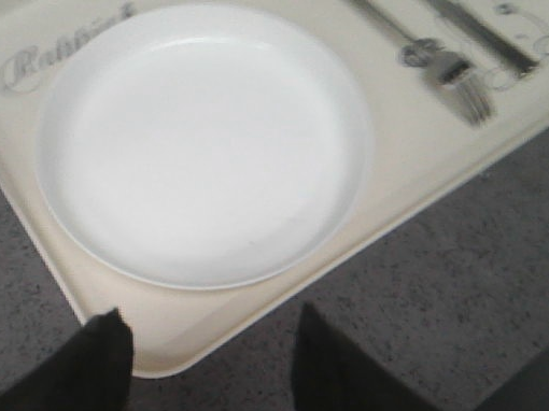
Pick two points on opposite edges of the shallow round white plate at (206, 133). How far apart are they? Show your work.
Real size: about 18.6 cm
Edges: (37, 146), (371, 146)
Size in pixels = 371 - 37 = 334 px
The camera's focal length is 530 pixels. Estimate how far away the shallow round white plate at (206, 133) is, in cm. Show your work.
Depth = focal length * real size / size in pixels = 530 * 18.6 / 334 = 29.5 cm
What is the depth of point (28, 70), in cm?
33.4
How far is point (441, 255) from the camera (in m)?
0.29
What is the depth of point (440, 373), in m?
0.26
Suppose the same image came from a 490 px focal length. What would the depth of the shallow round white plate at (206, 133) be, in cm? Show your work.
Depth = focal length * real size / size in pixels = 490 * 18.6 / 334 = 27.3 cm
